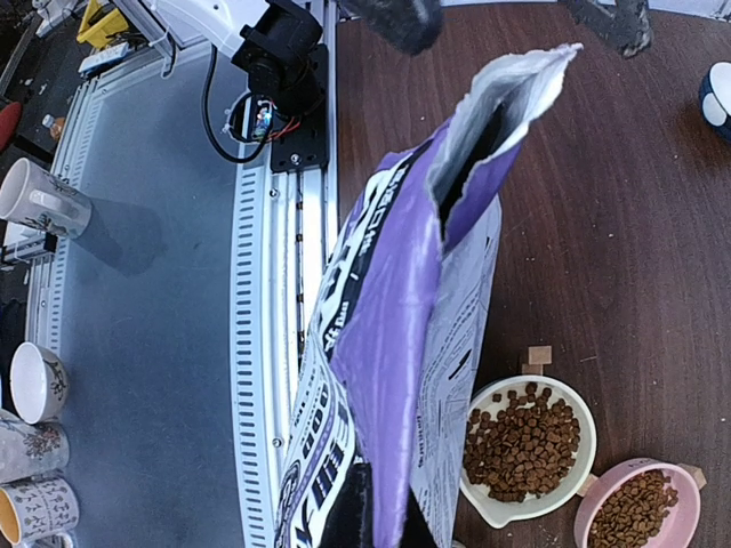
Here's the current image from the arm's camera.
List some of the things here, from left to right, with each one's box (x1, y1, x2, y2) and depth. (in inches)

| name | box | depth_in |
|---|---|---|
| yellow plastic object | [78, 0, 129, 49] | 22.0 |
| white bowl | [460, 376, 596, 529] | 12.6 |
| small wooden block | [522, 364, 544, 376] | 12.6 |
| small wooden block | [528, 346, 552, 365] | 11.9 |

